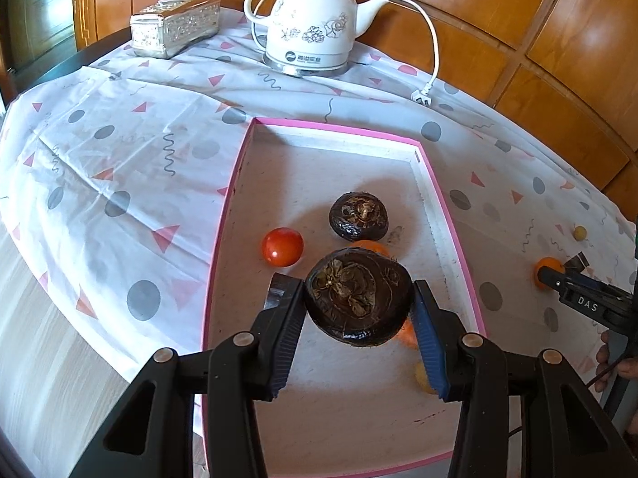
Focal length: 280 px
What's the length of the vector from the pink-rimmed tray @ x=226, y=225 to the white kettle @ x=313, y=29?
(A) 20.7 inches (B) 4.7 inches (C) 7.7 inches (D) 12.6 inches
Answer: D
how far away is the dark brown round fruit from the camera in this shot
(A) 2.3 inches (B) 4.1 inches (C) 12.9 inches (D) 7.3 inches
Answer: B
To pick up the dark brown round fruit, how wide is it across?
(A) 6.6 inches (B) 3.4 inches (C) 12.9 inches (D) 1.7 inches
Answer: D
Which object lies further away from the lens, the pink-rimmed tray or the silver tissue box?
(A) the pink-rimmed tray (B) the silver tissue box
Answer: B
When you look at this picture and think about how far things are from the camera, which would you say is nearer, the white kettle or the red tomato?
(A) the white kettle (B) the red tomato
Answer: B
